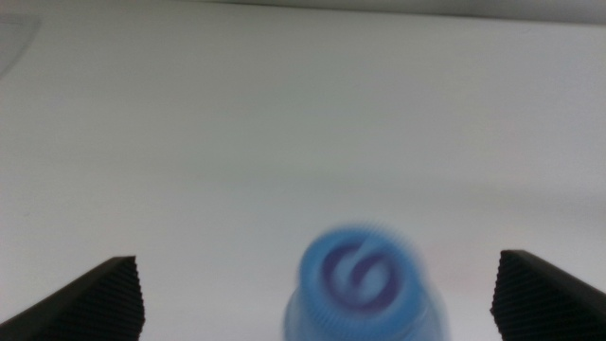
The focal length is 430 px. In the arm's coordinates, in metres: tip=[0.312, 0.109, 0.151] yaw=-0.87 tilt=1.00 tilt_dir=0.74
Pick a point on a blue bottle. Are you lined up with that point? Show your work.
Blue bottle: pixel (363, 298)
Spot straight below the gripper: (323, 288)
Error right in the image ≈ 0.009 m
Error up in the image ≈ -0.010 m
Image right, in the arm's axes = (cos(yaw), sin(yaw)) = (cos(-0.87), sin(-0.87)) = (0.645, -0.764)
Image up, in the arm's axes = (-sin(yaw), cos(yaw)) = (0.764, 0.645)
Move = error right × image right + error up × image up = 0.009 × (0.645, -0.764) + (-0.010) × (0.764, 0.645) = (-0.002, -0.013) m
New position = tip + move = (0.312, 0.109) + (-0.002, -0.013) = (0.310, 0.096) m
Length of the move = √((-0.002)² + (-0.013)²) = 0.013 m
Lined up (within 0.02 m)? 0.013 < 0.02, so yes
